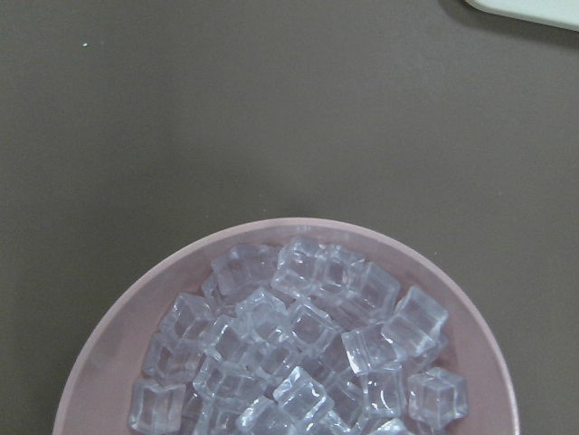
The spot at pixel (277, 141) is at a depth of 28.4 cm.
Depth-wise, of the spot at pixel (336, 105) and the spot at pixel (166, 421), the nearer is the spot at pixel (166, 421).
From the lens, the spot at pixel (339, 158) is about 28.9 cm away.
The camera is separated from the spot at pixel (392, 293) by 22.0 cm.
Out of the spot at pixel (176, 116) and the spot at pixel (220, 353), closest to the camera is the spot at pixel (220, 353).
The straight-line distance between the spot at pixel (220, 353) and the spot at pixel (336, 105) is 17.9 cm.
